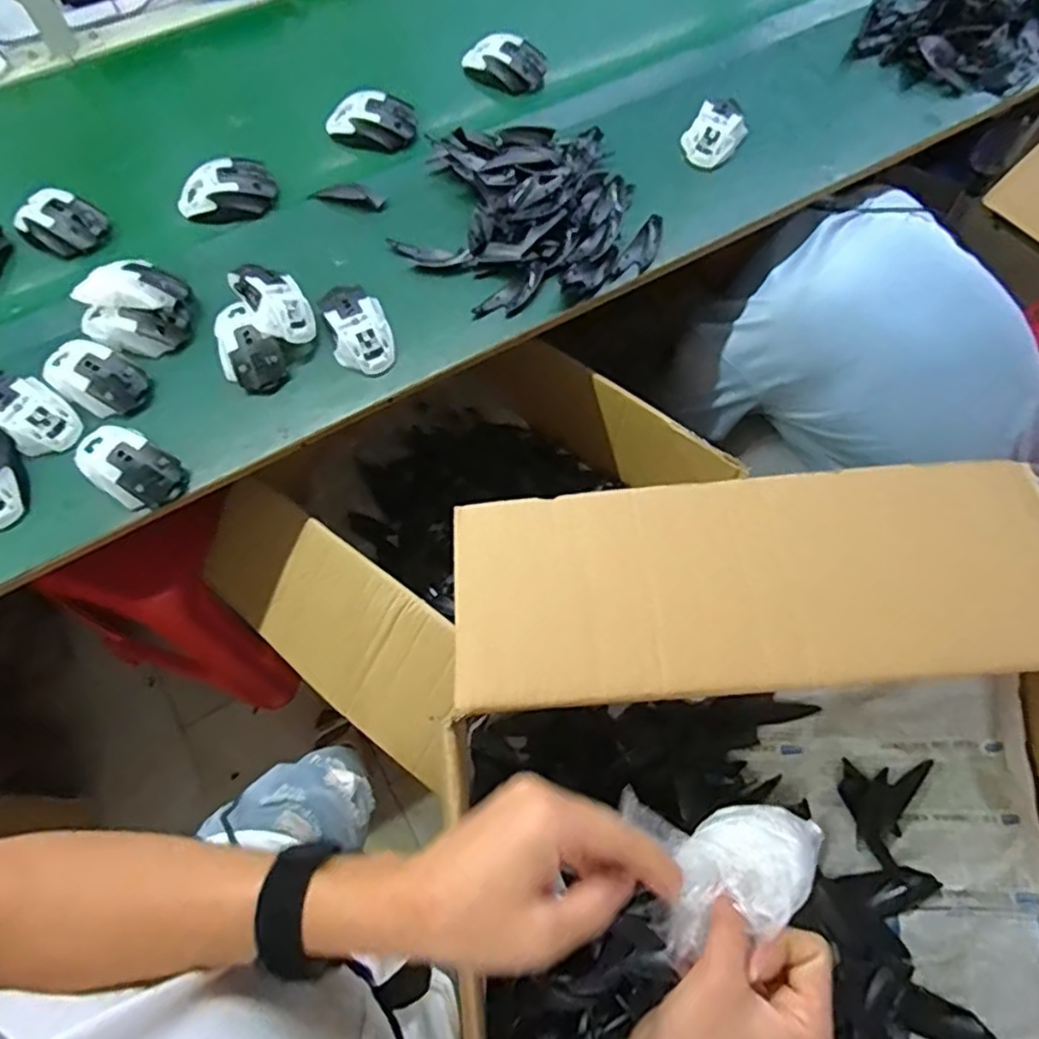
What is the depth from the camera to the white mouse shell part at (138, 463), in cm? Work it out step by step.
Opposite edges: (85, 437), (175, 499)
Real size across the line of sight: about 11.2 cm
Size in pixels = sqrt((175 - 85)^2 + (499 - 437)^2) = 109 px
Focal length: about 680 px
Depth = focal length * real size / size in pixels = 680 * 11.2 / 109 = 69.9 cm
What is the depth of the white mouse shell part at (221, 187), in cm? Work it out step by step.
Opposite edges: (180, 191), (279, 191)
Real size across the line of sight: about 12.1 cm
Size in pixels = 279 - 180 = 99 px
Depth = focal length * real size / size in pixels = 680 * 12.1 / 99 = 83.1 cm
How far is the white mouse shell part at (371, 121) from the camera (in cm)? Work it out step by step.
Opposite edges: (326, 119), (417, 135)
Real size across the line of sight: about 12.2 cm
Size in pixels = sqrt((417 - 326)^2 + (135 - 119)^2) = 92 px
Depth = focal length * real size / size in pixels = 680 * 12.2 / 92 = 90.2 cm
